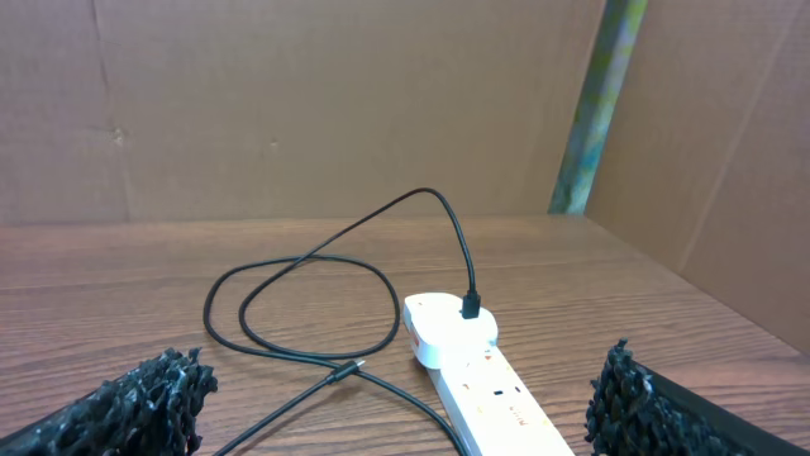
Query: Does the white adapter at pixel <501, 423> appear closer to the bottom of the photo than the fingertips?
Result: Yes.
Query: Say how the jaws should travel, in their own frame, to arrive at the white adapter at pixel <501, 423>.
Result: Move the gripper 68 millimetres to the right, 168 millimetres down and 128 millimetres forward.
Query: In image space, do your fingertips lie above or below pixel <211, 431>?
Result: In the photo, the fingertips are above pixel <211, 431>.
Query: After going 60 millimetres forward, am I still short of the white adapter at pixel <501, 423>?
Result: Yes
